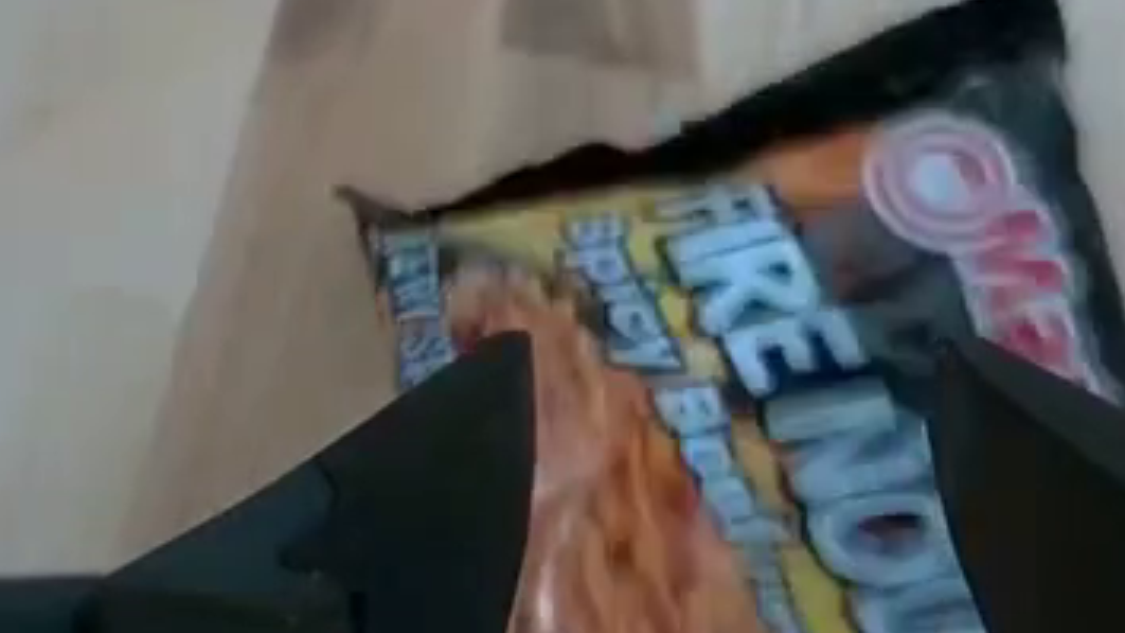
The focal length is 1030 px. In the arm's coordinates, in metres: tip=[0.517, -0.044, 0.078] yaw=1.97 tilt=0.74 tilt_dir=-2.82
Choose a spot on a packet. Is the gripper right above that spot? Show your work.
Packet: pixel (761, 373)
Where the gripper would land: (697, 433)
Error right in the picture ≈ 0.010 m
Error up in the picture ≈ 0.008 m
Picture right, in the arm's axes = (cos(yaw), sin(yaw)) = (cos(1.97), sin(1.97)) = (-0.389, 0.921)
Picture up, in the arm's axes = (-sin(yaw), cos(yaw)) = (-0.921, -0.389)
Move = error right × picture right + error up × picture up = 0.010 × (-0.389, 0.921) + 0.008 × (-0.921, -0.389) = (-0.011, 0.006) m
Target = tip + move = (0.517, -0.044) + (-0.011, 0.006) = (0.506, -0.038) m
Length of the move = √((-0.011)² + 0.006²) = 0.013 m
Lined up (within 0.02 m)? 0.013 < 0.02, so yes
